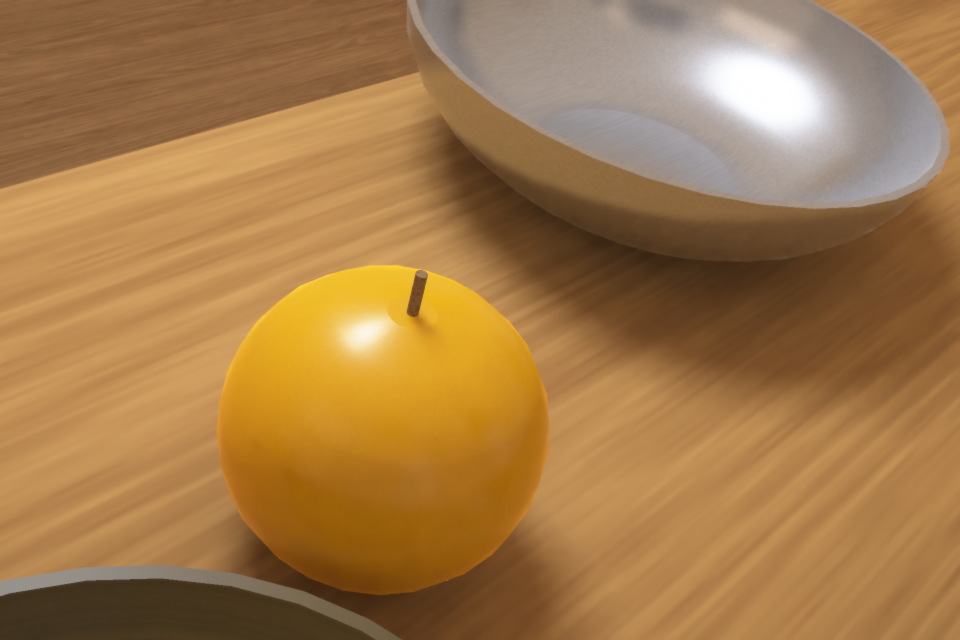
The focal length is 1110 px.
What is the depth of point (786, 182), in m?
0.426
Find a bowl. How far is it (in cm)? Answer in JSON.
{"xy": [685, 118], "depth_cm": 45.6}
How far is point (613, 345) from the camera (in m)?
0.340
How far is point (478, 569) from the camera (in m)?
0.263
